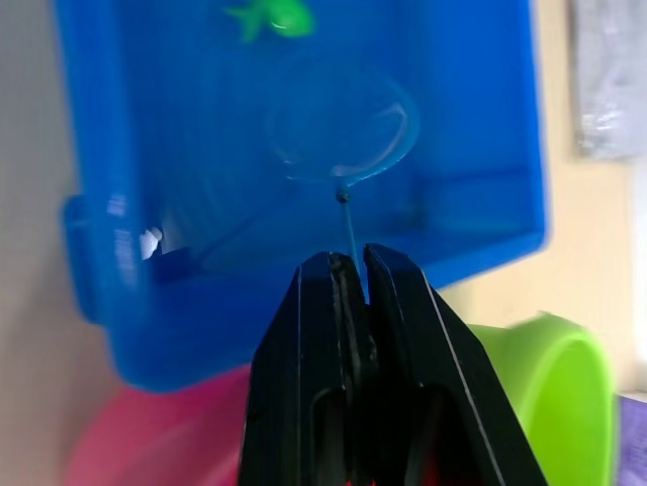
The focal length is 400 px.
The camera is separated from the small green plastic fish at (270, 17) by 16 centimetres.
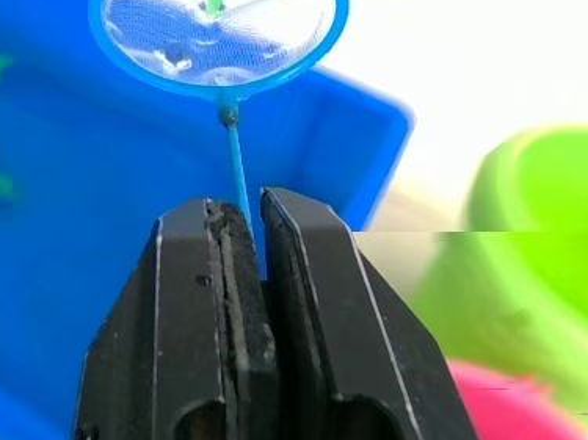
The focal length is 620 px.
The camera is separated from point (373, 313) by 7 centimetres.
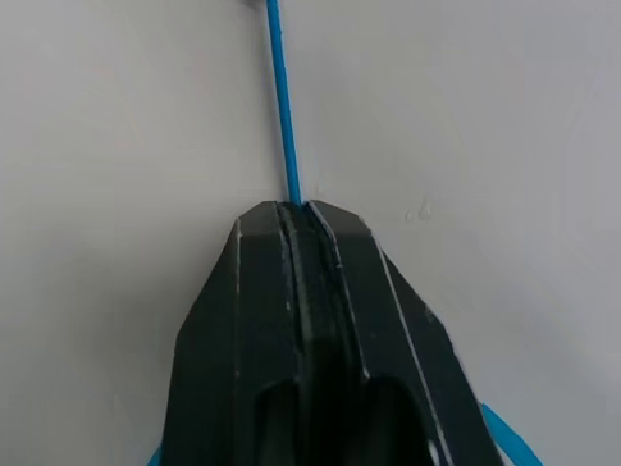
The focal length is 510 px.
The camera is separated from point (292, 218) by 8 centimetres.
